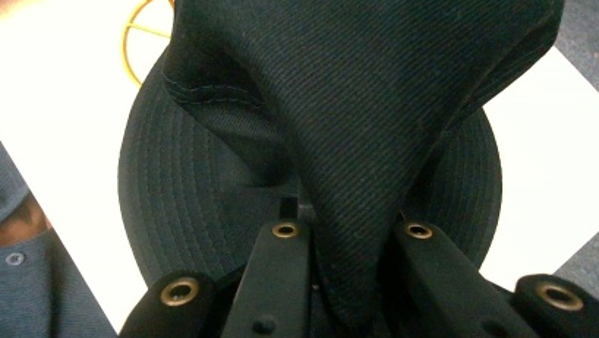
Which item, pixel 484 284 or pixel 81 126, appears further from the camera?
pixel 81 126

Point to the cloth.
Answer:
[358,138]

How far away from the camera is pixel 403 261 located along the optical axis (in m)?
0.070

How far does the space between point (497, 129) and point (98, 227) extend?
463mm

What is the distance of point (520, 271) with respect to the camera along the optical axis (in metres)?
0.346

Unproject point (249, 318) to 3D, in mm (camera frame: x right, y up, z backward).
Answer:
(-8, -24, -52)

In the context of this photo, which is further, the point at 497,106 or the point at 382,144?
the point at 497,106

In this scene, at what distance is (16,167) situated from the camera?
35.0 cm

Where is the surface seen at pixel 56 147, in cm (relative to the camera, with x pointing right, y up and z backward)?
(-26.6, 2.4, -34.7)

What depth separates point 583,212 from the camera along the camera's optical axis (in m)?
0.363

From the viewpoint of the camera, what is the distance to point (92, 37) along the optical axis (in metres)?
0.375

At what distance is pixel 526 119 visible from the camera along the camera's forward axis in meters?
0.384

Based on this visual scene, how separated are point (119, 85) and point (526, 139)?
0.484 m

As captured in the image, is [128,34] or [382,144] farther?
[128,34]

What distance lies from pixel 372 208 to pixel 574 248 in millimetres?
420

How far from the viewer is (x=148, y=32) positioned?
37.8 centimetres

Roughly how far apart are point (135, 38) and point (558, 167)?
0.526 metres

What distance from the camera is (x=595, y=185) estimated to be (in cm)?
37.1
